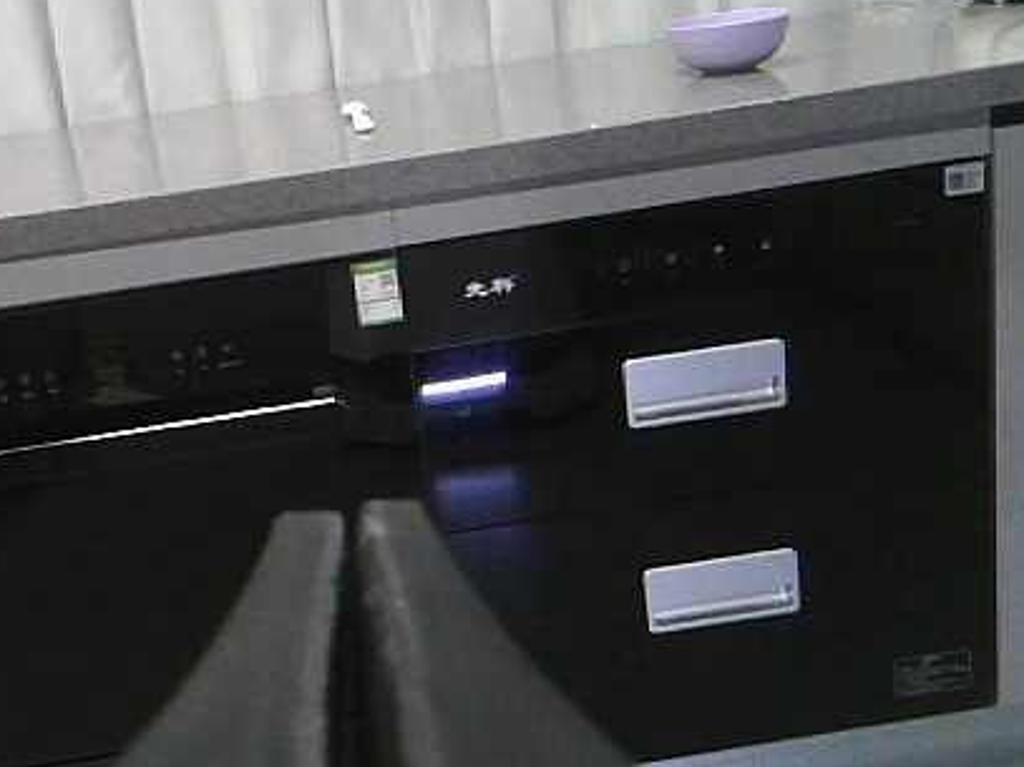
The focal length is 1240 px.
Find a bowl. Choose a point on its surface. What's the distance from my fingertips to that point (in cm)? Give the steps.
Where the fingertips would meet: at (346, 586), depth ~ 12.0 cm
Bowl: at (725, 41), depth ~ 132.3 cm
Forward = object depth - fingertip depth = 132.3 - 12.0 = 120.3 cm
Right of the fingertips ~ 40.4 cm
Down from the fingertips ~ -27.8 cm
Distance = sqrt(forward**2 + right**2 + down**2) = sqrt(120.3**2 + 40.4**2 + (-27.8)**2) = 129.9 cm
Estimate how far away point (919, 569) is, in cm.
132.9
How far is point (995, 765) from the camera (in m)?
1.406
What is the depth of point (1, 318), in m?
1.169
